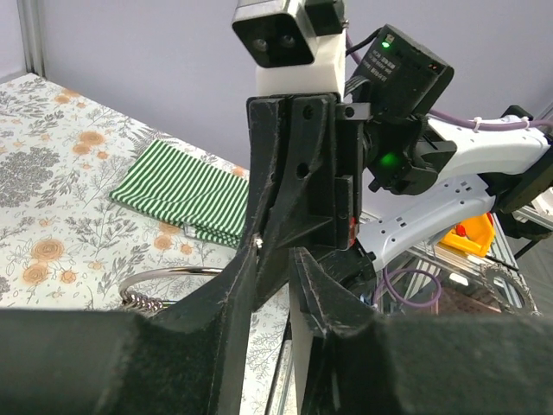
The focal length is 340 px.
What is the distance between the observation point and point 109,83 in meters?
0.770

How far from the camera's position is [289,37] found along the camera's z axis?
0.618 ft

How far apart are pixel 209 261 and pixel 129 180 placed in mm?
210

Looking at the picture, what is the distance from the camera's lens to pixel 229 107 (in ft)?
2.462

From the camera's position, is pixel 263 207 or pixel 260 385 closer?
pixel 263 207

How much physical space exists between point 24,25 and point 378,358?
96.2 cm

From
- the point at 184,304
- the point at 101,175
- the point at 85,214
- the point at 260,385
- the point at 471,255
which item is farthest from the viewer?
the point at 471,255

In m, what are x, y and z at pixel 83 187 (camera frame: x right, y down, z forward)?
(-0.336, -0.043, 0.574)

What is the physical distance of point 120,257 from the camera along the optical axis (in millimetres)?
509

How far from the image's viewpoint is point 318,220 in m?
0.213

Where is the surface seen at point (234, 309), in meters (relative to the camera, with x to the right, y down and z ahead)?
(-0.012, 0.027, 0.092)

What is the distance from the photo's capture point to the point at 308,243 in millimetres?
216

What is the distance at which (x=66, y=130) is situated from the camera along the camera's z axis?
25.78 inches

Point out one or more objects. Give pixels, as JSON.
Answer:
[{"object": "ring", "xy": [173, 272]}]

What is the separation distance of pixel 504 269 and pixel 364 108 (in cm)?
89.1

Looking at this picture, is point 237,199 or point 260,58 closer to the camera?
point 260,58

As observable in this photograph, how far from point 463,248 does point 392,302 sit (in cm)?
32.0

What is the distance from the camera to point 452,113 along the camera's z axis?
0.669 meters
